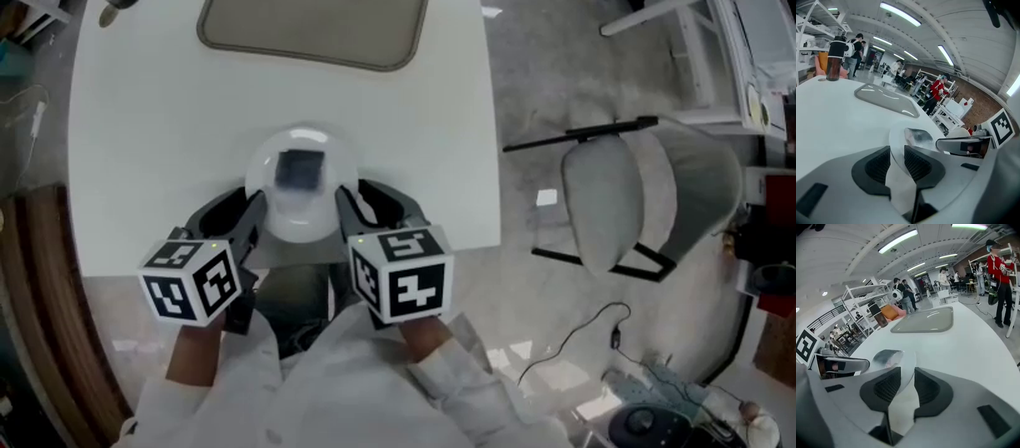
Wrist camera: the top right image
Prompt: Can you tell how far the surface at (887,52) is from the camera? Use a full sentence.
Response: Measured from the camera, the surface at (887,52) is 451.6 centimetres away.

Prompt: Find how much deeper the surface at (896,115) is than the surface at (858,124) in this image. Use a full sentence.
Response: In this image, the surface at (896,115) is behind the surface at (858,124) by roughly 13.0 centimetres.

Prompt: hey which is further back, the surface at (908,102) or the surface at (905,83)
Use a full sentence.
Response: Looking at the surface at (908,102) and the surface at (905,83), the one further back is the surface at (905,83).

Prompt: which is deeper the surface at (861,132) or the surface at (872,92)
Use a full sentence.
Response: Depth comparison of the surface at (861,132) and the surface at (872,92): the farther is the surface at (872,92).

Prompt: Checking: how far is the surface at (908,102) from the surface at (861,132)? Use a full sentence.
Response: Going straight from the surface at (908,102) to the surface at (861,132) covers 39.3 centimetres.

